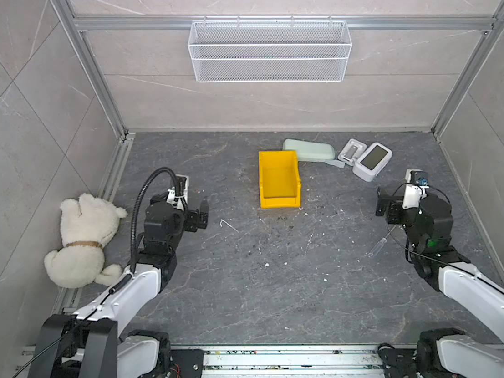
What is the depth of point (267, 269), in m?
0.90
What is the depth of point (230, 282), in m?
0.88
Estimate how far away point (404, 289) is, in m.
0.87
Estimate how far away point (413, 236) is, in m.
0.72
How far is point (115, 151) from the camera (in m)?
1.25
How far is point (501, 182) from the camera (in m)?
0.98
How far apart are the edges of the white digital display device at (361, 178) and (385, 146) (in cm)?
15.6
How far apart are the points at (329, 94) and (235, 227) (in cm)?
55.3
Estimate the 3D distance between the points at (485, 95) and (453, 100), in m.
0.12
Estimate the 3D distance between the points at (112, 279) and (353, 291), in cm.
62.6
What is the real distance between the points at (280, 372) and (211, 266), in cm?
30.5
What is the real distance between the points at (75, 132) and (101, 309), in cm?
68.6
